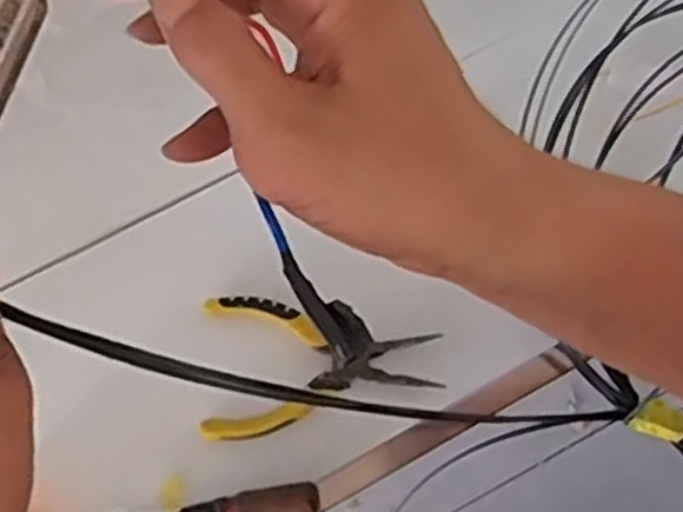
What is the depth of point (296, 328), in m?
0.577
